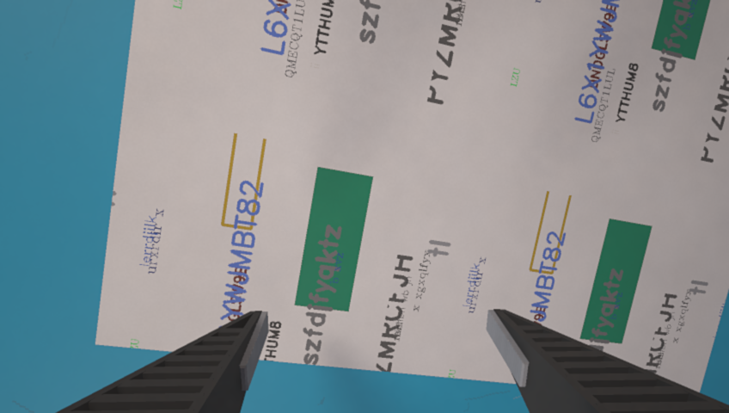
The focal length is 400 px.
- Of the two, point 528,133 and point 171,17, which one is farther back?
- point 528,133
- Checking: how far is point 52,75 from point 111,8?
- approximately 3.4 cm
- Judging from the image, how far is point 345,175 from point 710,373?
- approximately 22.3 cm
- Give the 3D distance separating point 315,400 and point 171,17.
- approximately 17.1 cm
- What's the z-distance of point 52,75 from the camera?
- approximately 15.2 cm
- Depth estimate for point 710,373, please.
- approximately 21.6 cm
- In this image, which is closer: point 315,400 or point 111,8?
- point 111,8
